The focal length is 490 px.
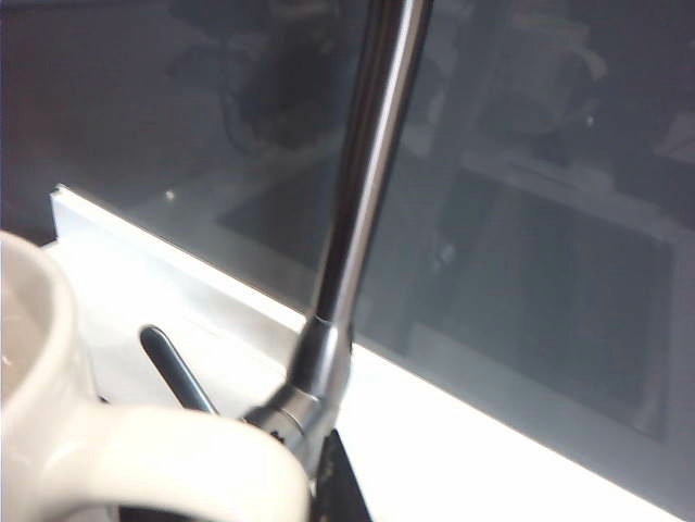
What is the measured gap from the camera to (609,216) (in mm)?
251

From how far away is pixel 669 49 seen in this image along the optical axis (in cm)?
20.8

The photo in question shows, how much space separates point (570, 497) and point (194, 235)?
0.339 metres

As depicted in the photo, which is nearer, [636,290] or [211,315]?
[636,290]

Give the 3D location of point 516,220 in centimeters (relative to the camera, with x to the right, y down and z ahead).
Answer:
(9.0, -2.2, 27.5)

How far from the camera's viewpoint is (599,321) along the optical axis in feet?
0.917

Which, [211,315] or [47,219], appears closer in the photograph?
[211,315]

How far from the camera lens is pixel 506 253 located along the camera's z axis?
28.8 centimetres

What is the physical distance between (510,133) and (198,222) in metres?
0.257

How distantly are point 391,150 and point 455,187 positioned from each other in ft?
0.240

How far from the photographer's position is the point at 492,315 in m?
0.312

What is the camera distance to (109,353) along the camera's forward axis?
1.299ft

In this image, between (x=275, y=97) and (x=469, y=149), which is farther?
(x=275, y=97)

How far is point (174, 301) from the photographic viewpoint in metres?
0.459

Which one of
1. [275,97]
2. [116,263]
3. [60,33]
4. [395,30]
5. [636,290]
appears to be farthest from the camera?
[116,263]

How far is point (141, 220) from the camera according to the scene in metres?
0.447

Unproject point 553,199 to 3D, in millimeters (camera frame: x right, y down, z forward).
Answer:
(105, -31, 260)

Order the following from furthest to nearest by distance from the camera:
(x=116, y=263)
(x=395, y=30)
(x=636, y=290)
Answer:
(x=116, y=263), (x=636, y=290), (x=395, y=30)

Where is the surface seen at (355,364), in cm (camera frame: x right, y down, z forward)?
(0.1, 8.3, 38.8)

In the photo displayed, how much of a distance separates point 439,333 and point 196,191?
21.3 cm

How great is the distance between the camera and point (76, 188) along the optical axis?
0.478m

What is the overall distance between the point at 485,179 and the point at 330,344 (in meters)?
0.129

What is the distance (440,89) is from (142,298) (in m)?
0.337
